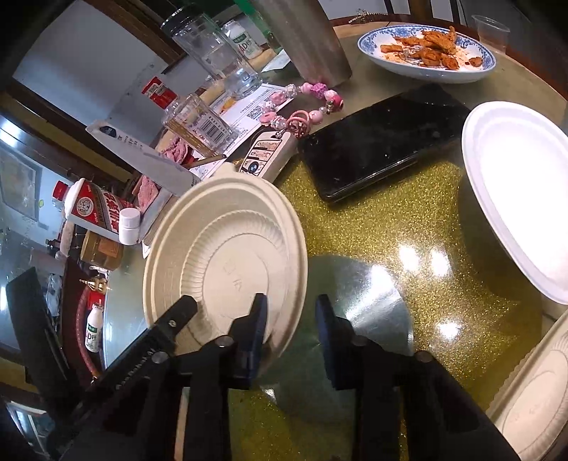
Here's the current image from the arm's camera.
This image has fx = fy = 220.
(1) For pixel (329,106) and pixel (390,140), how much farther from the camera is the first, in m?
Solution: 0.036 meters
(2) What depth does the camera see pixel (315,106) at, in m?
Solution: 0.210 meters
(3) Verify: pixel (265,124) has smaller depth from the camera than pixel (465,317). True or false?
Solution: false
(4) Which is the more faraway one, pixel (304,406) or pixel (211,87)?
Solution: pixel (211,87)
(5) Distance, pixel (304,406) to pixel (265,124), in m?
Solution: 0.275 meters
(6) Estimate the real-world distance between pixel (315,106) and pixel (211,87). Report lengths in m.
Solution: 0.453 meters
